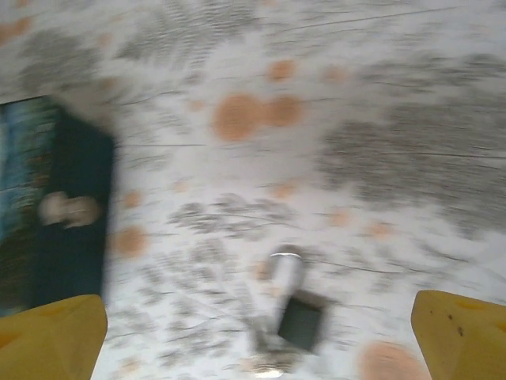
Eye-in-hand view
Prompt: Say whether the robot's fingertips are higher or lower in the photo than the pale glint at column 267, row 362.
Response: higher

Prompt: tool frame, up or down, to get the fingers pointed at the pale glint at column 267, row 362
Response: down

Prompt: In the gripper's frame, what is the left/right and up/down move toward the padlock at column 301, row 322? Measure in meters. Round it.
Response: 0.03 meters right, 0.10 meters down

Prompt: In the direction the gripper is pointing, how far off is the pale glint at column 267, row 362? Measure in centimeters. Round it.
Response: 7 centimeters

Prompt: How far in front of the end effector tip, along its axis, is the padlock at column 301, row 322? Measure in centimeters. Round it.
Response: 8 centimeters

